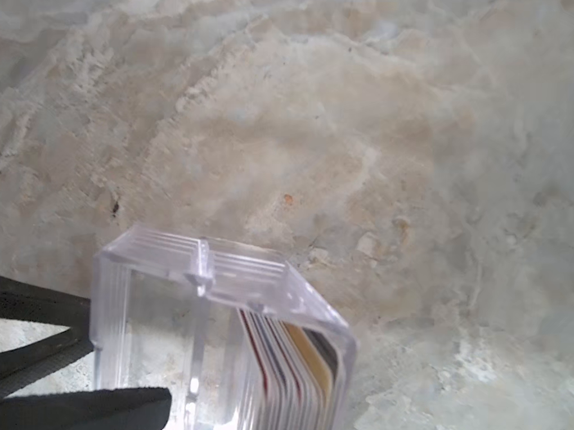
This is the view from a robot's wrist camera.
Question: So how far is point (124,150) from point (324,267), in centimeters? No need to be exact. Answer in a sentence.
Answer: Measured point to point, point (124,150) and point (324,267) are 8 cm apart.

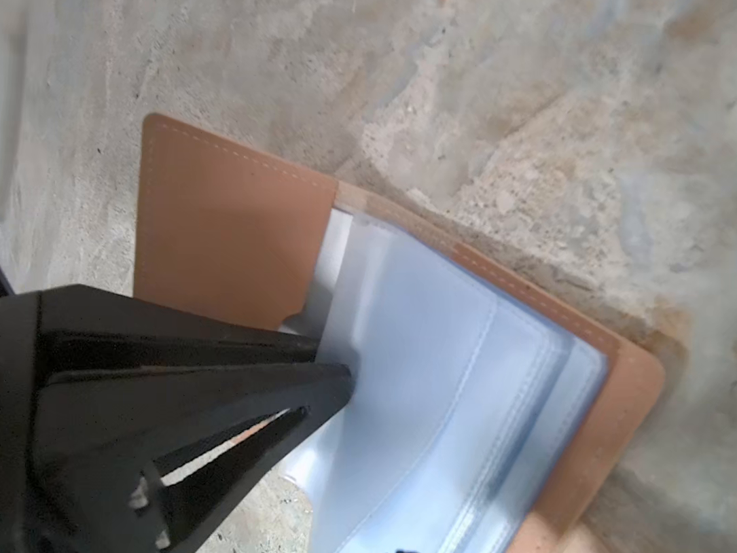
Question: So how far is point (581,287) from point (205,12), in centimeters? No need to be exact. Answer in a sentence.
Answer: Measured point to point, point (581,287) and point (205,12) are 20 cm apart.

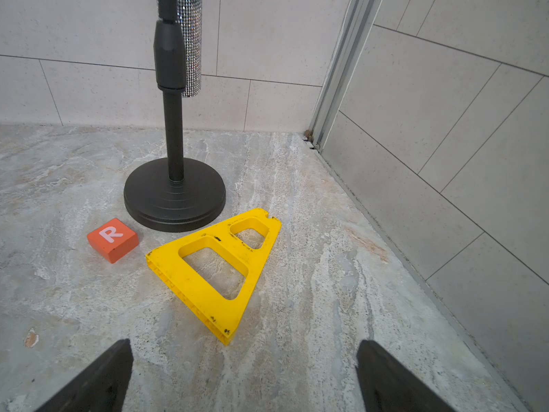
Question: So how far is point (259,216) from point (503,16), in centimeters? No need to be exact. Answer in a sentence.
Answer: Measured point to point, point (259,216) and point (503,16) are 29 cm apart.

